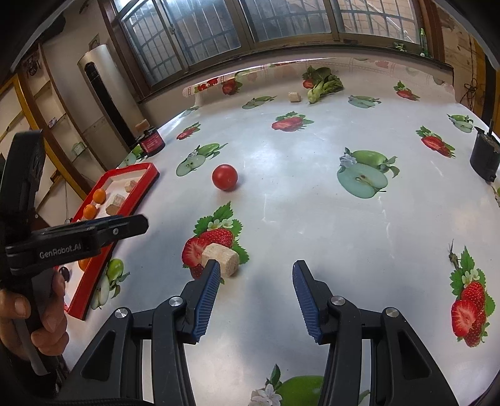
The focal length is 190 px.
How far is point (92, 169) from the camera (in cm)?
150.7
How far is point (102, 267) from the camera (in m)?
0.211
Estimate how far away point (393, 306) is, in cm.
10.4
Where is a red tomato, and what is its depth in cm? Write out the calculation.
Pixel: (224, 176)
Edges: (219, 165), (230, 188)
Size in the image = sqrt((230 - 219)^2 + (188 - 165)^2) = 25 px
Actual size: about 3.1 cm
Depth = focal length * actual size / size in the image = 190 * 3.1 / 25 = 23.6 cm
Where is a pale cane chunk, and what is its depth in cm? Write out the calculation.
Pixel: (224, 255)
Edges: (203, 251), (237, 267)
Size in the image = sqrt((237 - 203)^2 + (267 - 251)^2) = 38 px
Actual size: about 3.2 cm
Depth = focal length * actual size / size in the image = 190 * 3.2 / 38 = 16.0 cm
